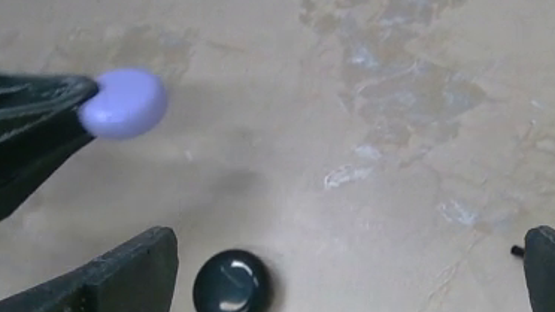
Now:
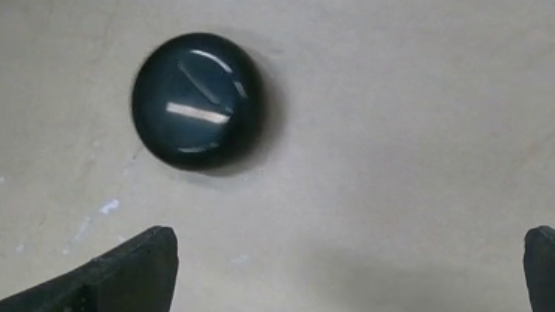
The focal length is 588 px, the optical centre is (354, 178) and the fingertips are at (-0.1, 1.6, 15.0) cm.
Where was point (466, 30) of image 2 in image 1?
[386, 231]
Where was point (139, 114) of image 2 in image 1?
[197, 299]
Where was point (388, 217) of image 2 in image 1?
out of view
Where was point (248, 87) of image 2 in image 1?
[260, 278]
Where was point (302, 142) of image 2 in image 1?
[295, 308]
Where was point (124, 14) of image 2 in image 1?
[188, 242]
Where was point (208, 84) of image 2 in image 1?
[237, 277]
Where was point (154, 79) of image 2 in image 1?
[205, 278]
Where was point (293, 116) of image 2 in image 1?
[290, 293]
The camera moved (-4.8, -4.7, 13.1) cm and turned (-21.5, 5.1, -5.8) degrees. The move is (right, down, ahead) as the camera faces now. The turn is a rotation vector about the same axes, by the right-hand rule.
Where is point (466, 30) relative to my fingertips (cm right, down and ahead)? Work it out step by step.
In image 1: (386, 231)
Lens distortion: small
With the camera's turn undone = (386, 231) rotated by (21.5, -5.1, 5.8) degrees = (339, 6)
Parallax in x = 339 - 466 = -127 px
Pixels from centre = 339 - 354 = -15 px
Depth = (focal length * move right - pixels from centre * move ahead) / parallax = (588 * (-4.8) - (-15) * 13.1) / (-127) = (-2822.4 - (-196.5)) / (-127) = -2625.9 / (-127) = 20.7 cm
Right of the camera = (x - centre x) * depth / focal length = (466 - 354) * 20.7 / 588 = 3.9 cm
Down from the camera = (y - centre y) * depth / focal length = (30 - 178) * 20.7 / 588 = -5.2 cm
Offset = (right, down, depth) - fingertips = (3.9, -5.2, 20.7) - (-0.1, 1.6, 15.0) = (4.0, -6.8, 5.7) cm
Would closing now pinch that exact spot? no
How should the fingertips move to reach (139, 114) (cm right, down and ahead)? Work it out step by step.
In image 1: (197, 299)
Lens distortion: small
With the camera's turn undone = (197, 299) rotated by (21.5, -5.1, 5.8) degrees = (139, 56)
Parallax in y = 56 - 114 = -58 px
Pixels from centre = 56 - 178 = -122 px
Depth = (focal length * move down - pixels from centre * move ahead) / parallax = (588 * (-4.7) - (-122) * 13.1) / (-58) = (-2763.6 - (-1598.2)) / (-58) = -1165.4 / (-58) = 20.1 cm
Right of the camera = (x - centre x) * depth / focal length = (139 - 354) * 20.1 / 588 = -7.3 cm
Down from the camera = (y - centre y) * depth / focal length = (114 - 178) * 20.1 / 588 = -2.2 cm
Offset = (right, down, depth) - fingertips = (-7.3, -2.2, 20.1) - (-0.1, 1.6, 15.0) = (-7.2, -3.8, 5.1) cm
Would closing now pinch that exact spot? no
